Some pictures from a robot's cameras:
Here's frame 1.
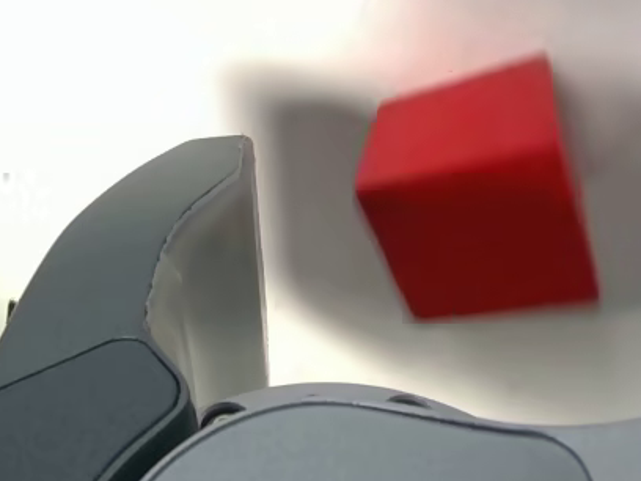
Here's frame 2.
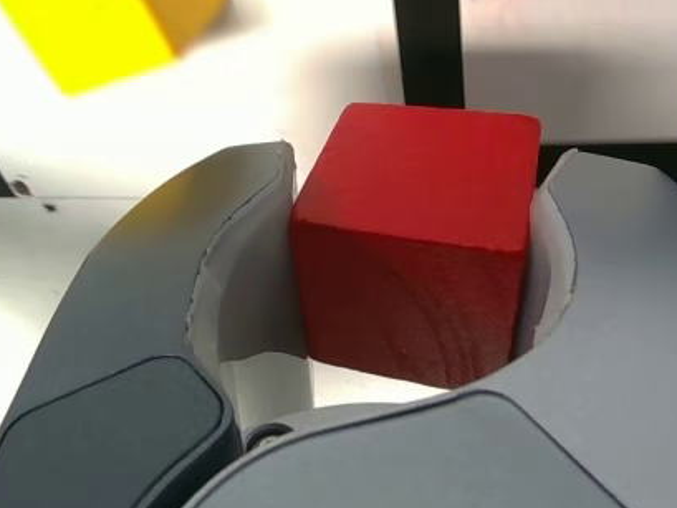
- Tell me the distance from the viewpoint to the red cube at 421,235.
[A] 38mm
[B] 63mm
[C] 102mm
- [C]
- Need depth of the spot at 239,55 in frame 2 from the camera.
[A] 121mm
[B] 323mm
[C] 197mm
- [C]
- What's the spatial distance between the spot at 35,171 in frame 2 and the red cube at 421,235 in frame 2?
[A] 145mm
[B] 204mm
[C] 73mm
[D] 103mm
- [B]
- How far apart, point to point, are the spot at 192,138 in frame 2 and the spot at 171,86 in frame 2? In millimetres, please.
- 21mm
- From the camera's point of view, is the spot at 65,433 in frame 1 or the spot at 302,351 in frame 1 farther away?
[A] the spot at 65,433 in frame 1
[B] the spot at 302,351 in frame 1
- [B]
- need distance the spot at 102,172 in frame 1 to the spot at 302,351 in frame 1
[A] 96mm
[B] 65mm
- [A]
